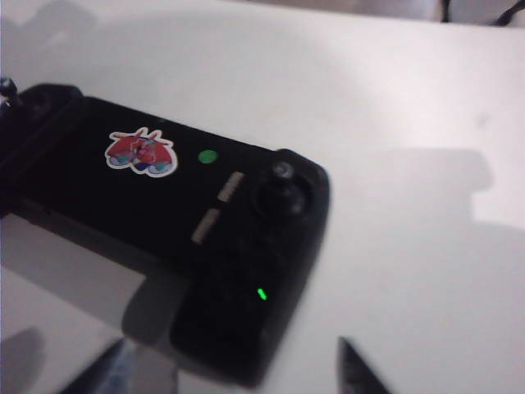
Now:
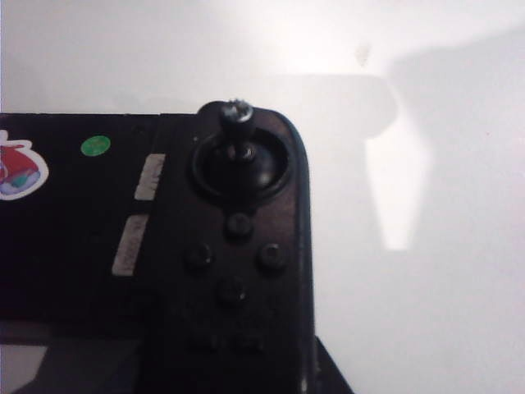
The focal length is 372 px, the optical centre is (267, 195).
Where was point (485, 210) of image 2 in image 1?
out of view
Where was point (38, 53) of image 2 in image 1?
[247, 76]
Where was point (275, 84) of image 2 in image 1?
[409, 127]
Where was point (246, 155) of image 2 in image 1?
moved
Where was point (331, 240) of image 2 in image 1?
[430, 240]
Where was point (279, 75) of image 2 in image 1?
[414, 121]
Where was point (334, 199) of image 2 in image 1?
[438, 213]
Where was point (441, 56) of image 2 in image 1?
out of view
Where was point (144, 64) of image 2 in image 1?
[317, 96]
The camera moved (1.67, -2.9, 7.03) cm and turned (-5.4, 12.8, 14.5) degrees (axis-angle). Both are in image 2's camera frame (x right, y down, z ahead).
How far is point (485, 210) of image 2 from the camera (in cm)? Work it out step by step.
Match in image 1: out of view, so can't triangulate
Depth: about 14.3 cm
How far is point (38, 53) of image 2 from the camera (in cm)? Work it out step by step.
Match in image 1: (247, 76)
Lens distortion: small
With the camera's turn undone = (247, 76) rotated by (5.4, -12.8, -14.5) degrees = (123, 50)
Shift in x = 123 - 38 = 85 px
Pixels from centre = 123 - 267 = -144 px
Depth = (focal length * move right - pixels from centre * move ahead) / shift = (372 * 1.67 - (-144) * 7.03) / 85 = (621.24 - (-1012.32)) / 85 = 1633.56 / 85 = 19.2 cm
